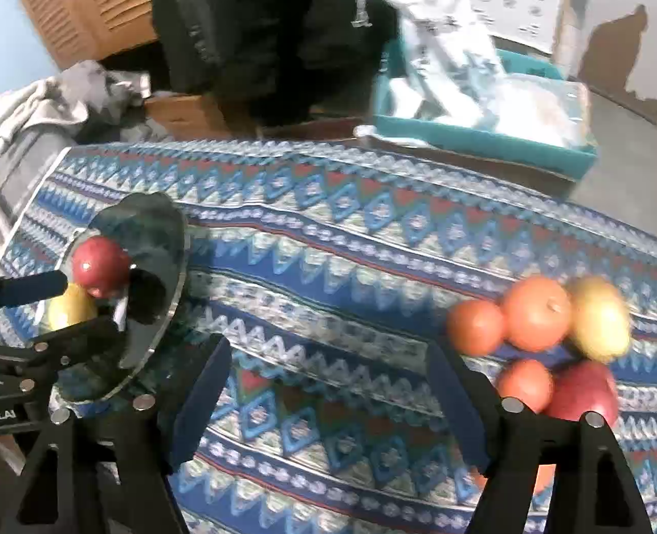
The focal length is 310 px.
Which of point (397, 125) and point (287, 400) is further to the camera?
point (397, 125)

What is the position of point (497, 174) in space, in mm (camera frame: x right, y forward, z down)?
(248, 402, -134)

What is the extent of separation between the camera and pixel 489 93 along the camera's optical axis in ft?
1.22

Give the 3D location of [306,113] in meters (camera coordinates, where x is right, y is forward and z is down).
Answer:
(-0.058, 0.774, -0.412)

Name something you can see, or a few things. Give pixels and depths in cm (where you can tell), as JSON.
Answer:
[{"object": "teal crate", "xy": [483, 144], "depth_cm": 36.6}, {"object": "red apple", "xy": [585, 391]}, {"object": "yellow fruit", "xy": [598, 317]}]

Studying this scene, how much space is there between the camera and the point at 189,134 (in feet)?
2.81

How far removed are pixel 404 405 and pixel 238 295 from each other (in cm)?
16.3

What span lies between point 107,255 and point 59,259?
190mm

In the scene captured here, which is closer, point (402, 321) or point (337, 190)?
point (402, 321)

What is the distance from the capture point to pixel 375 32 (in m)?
0.42

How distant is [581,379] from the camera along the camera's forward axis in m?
0.17

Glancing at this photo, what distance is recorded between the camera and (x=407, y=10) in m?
0.32

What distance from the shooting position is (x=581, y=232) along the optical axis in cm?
24.5

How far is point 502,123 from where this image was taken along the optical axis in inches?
14.67

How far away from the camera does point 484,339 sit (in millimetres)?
207

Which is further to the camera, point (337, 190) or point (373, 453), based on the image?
point (337, 190)

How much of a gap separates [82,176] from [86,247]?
27.5cm

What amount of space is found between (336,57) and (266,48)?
5.14 inches
